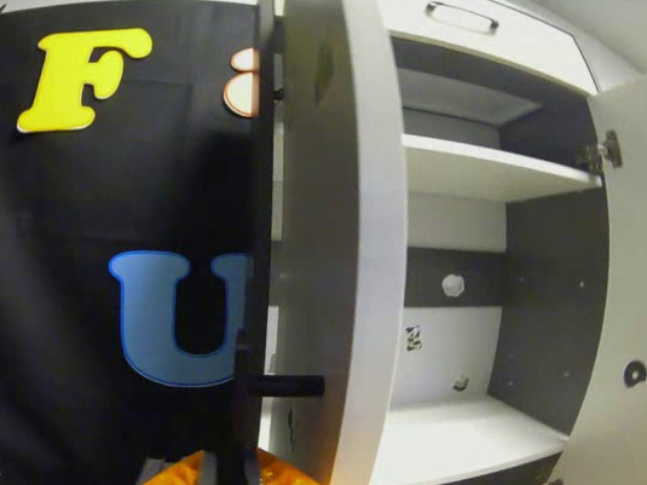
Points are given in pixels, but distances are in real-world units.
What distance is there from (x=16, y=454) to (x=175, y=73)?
0.718m

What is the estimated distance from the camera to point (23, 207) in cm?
40.5

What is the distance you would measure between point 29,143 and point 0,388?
16.61 inches

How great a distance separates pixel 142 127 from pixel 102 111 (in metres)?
0.067

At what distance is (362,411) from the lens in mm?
116

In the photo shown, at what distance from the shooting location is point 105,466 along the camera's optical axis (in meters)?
0.418

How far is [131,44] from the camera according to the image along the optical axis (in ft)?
1.450

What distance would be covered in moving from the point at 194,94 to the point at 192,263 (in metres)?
0.258

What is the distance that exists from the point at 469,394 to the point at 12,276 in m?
0.615

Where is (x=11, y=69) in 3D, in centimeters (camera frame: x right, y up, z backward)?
(-45.0, 32.8, -39.6)

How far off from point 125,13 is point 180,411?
2.238 feet

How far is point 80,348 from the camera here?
1.376 feet

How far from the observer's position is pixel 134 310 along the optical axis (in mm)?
440

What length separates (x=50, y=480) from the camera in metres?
0.391

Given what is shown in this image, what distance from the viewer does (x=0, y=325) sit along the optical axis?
15.32 inches

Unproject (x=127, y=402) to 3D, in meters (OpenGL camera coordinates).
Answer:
(-0.256, -0.247, -0.432)

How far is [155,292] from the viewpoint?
447 millimetres

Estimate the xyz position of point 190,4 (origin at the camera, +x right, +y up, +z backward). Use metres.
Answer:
(-0.171, 0.426, -0.468)
